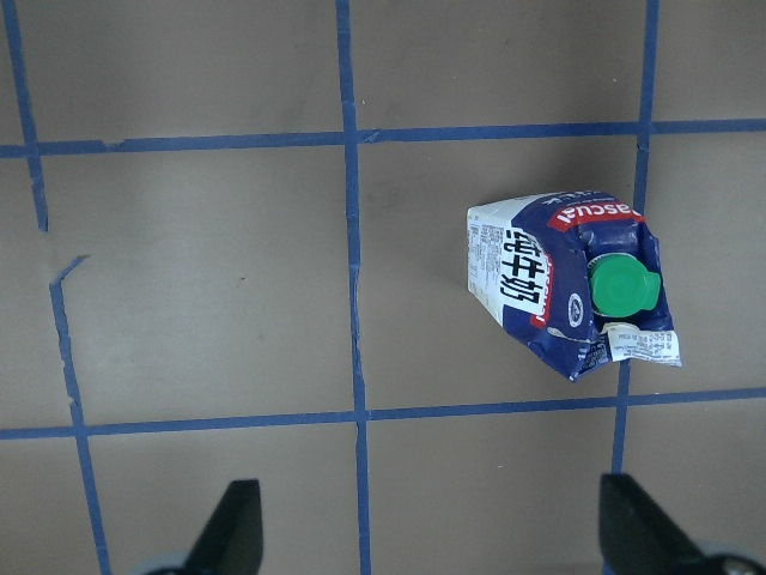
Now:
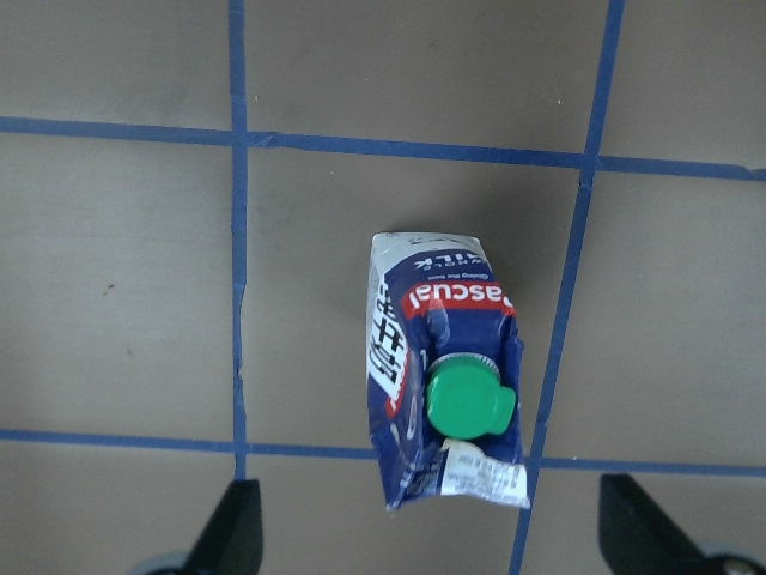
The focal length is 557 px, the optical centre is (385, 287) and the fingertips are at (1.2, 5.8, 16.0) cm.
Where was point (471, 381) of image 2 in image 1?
[624, 271]
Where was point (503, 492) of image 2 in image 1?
[662, 353]
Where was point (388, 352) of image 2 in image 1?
[525, 281]
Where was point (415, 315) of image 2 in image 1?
[568, 229]
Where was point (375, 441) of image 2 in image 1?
[534, 346]
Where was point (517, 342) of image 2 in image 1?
[653, 238]
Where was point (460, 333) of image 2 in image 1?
[606, 238]
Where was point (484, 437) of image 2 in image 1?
[638, 315]
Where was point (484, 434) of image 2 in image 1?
[639, 311]
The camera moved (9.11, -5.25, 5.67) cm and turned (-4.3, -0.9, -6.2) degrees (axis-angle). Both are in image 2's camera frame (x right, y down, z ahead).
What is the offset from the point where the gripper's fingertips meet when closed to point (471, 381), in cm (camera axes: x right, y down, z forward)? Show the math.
Match in image 1: (624, 271)
Lens distortion: small
Corrected for the turn = (624, 271) rotated by (4.3, 0.9, 6.2) degrees = (638, 256)
Parallax in x = 638 − 471 = 167 px
Pixels from centre = 638 − 385 = 253 px
Depth = (focal length × move right − pixels from centre × move ahead) / parallax = (557 × 9.11 − 253 × 5.67) / 167 = (5074.27 − 1434.51) / 167 = 3639.76 / 167 = 21.8 cm
Right of the camera = (x − centre x) × depth / focal length = (471 − 385) × 21.8 / 557 = 3.4 cm
Down from the camera = (y − centre y) × depth / focal length = (381 − 287) × 21.8 / 557 = 3.7 cm
Offset = (right, down, depth) − fingertips = (3.4, 3.7, 21.8) − (1.2, 5.8, 16.0) = (2.2, -2.1, 5.8) cm
Would the fingertips close on that exact spot? no
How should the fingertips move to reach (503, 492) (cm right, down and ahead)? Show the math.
Match in image 1: (662, 353)
Lens distortion: small
Corrected for the turn = (662, 353) rotated by (4.3, 0.9, 6.2) degrees = (664, 341)
Parallax in x = 664 − 503 = 161 px
Pixels from centre = 664 − 385 = 279 px
Depth = (focal length × move right − pixels from centre × move ahead) / parallax = (557 × 9.11 − 279 × 5.67) / 161 = (5074.27 − 1581.93) / 161 = 3492.34 / 161 = 21.7 cm
Right of the camera = (x − centre x) × depth / focal length = (503 − 385) × 21.7 / 557 = 4.6 cm
Down from the camera = (y − centre y) × depth / focal length = (492 − 287) × 21.7 / 557 = 8.0 cm
Offset = (right, down, depth) − fingertips = (4.6, 8.0, 21.7) − (1.2, 5.8, 16.0) = (3.4, 2.2, 5.7) cm
Would the fingertips close on that exact spot? no
